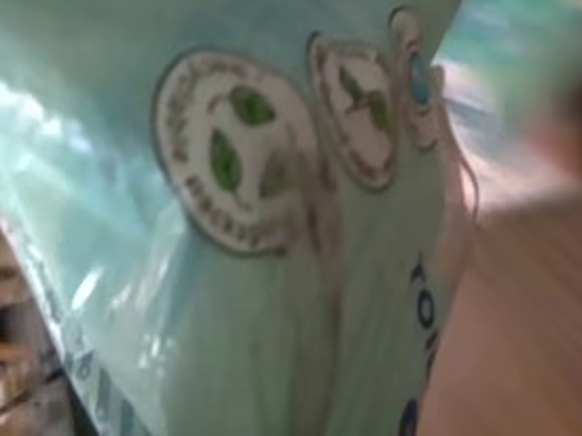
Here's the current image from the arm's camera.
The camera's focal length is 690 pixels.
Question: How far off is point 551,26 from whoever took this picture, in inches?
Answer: roughly 9.2in

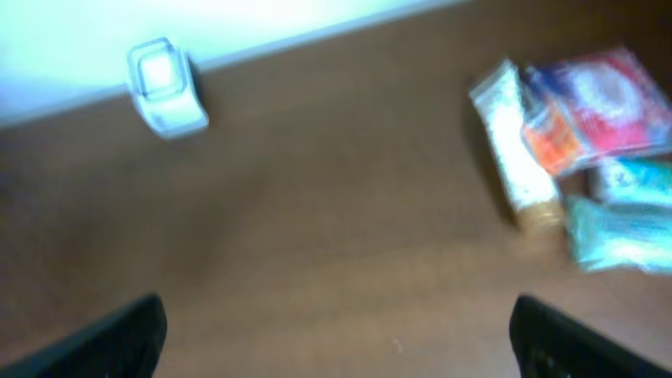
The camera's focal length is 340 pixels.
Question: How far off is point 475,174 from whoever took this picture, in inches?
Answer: roughly 17.6in

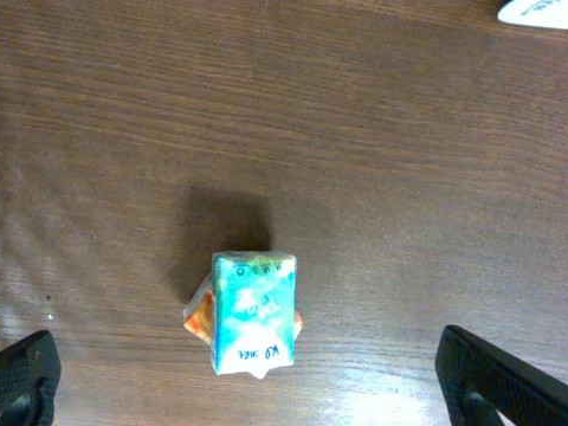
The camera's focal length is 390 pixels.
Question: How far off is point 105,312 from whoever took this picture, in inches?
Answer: roughly 11.0in

